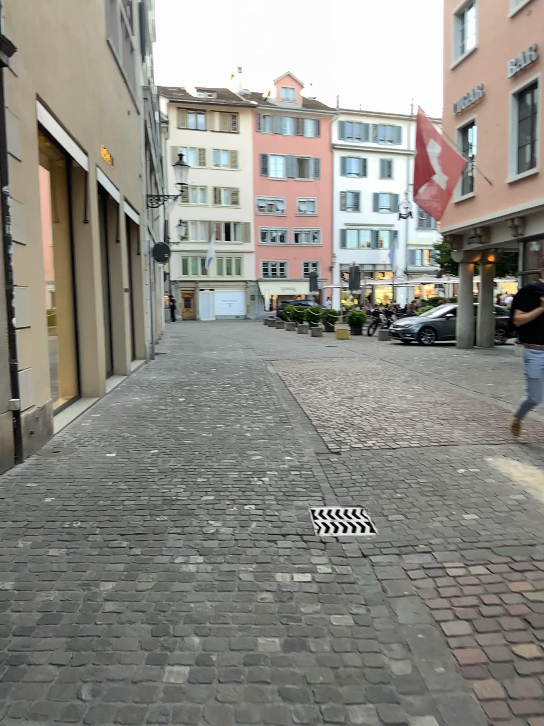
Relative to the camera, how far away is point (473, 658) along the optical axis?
2295mm

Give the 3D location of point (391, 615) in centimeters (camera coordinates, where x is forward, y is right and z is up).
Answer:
(264, 53, -114)

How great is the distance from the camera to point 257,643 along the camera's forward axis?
2391 mm

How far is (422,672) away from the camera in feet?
7.31

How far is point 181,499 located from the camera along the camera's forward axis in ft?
13.5

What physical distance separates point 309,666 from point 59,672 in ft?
2.99

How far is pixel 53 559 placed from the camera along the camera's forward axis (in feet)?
10.3

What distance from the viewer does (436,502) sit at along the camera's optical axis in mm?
4078

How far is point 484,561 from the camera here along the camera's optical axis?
124 inches

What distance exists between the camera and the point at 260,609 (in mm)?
2664

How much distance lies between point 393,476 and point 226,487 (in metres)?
1.30

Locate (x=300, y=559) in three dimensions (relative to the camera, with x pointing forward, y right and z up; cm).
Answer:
(323, 16, -109)

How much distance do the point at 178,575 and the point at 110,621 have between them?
49 cm

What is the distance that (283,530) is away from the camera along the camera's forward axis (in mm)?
3623

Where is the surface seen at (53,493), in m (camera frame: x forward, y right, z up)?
(4.21, -1.51, -0.96)
